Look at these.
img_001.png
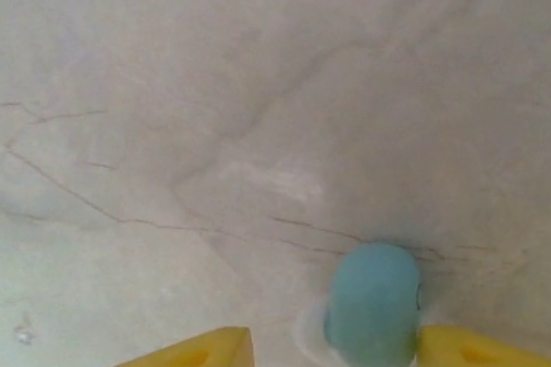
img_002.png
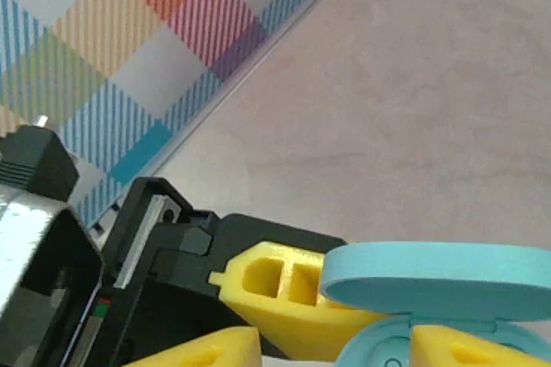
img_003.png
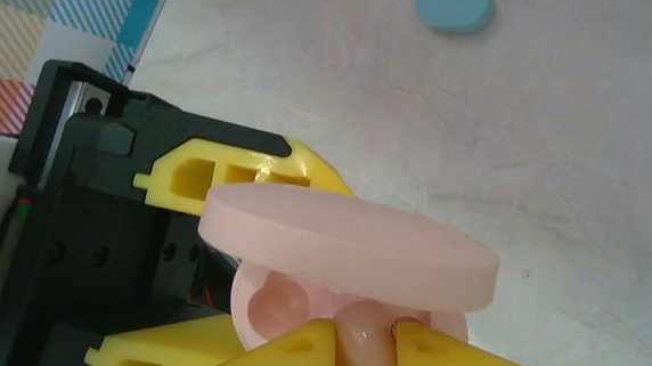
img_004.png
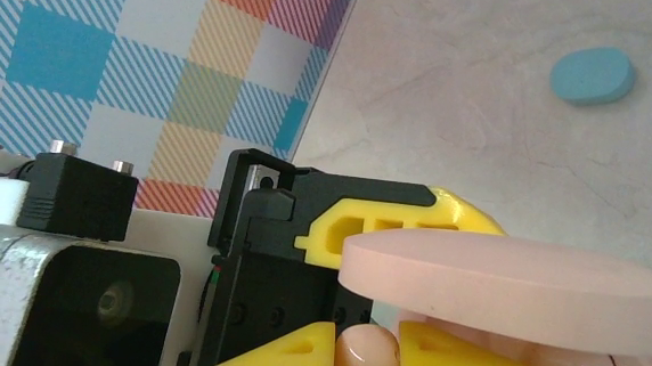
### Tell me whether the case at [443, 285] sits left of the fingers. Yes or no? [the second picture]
no

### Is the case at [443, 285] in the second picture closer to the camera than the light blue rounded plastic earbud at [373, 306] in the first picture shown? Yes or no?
no

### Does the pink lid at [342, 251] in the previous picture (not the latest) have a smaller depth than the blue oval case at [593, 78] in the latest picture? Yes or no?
yes

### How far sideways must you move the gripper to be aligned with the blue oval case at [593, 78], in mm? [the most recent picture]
right: 178 mm

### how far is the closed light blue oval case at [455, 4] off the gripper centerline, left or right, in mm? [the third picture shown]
right: 71 mm

